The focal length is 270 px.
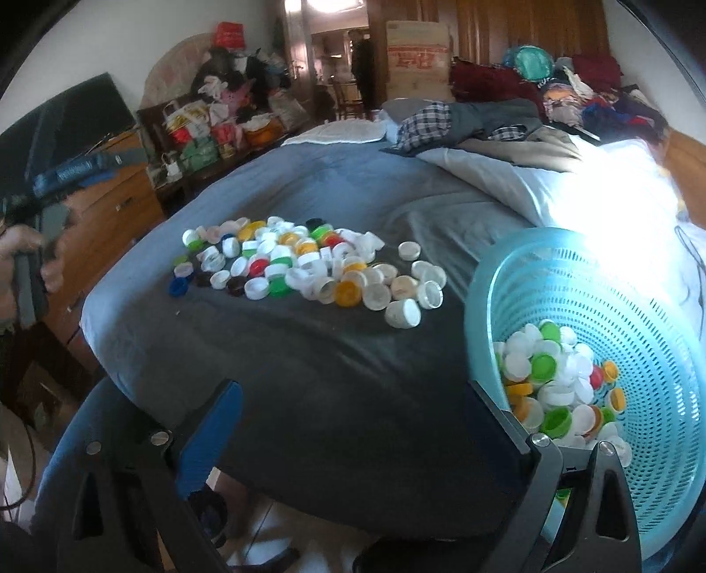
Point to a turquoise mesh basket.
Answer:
(640, 318)

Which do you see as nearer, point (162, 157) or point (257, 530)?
point (257, 530)

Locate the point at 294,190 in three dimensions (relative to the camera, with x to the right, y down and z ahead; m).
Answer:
(-0.118, -0.259, 0.570)

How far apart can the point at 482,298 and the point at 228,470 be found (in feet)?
0.810

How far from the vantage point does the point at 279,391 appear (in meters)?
0.236

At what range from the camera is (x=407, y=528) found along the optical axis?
0.152 metres

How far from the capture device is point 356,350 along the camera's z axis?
0.262 meters

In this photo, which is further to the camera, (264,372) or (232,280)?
(232,280)

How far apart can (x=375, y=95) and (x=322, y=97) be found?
121.9cm

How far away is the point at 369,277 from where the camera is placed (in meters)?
0.307

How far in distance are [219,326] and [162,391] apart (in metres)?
0.104

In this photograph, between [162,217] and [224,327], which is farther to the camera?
[162,217]

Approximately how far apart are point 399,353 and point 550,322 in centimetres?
19.4

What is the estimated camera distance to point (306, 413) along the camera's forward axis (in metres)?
0.221

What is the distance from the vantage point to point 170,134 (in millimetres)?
1044

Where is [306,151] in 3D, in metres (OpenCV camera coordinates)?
(-0.140, -0.522, 0.815)

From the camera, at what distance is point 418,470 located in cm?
18.3

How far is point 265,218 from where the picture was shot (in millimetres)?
485
